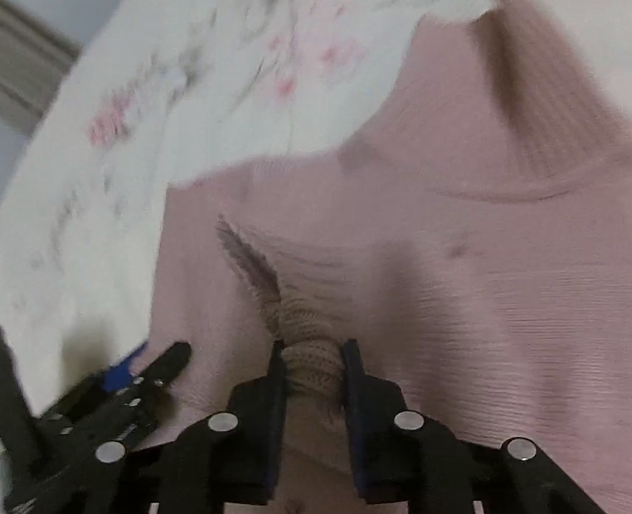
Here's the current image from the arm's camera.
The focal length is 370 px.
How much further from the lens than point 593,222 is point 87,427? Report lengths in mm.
It's 23 mm farther away.
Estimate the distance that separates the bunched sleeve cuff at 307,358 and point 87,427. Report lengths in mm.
I'd say 145 mm.
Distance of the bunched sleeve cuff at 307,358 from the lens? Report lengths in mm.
Roughly 132 mm from the viewpoint.
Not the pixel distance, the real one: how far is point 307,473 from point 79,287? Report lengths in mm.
Best guess: 293 mm.
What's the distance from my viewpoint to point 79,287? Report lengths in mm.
321 mm.
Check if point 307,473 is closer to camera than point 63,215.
yes
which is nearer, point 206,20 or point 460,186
Closer: point 460,186
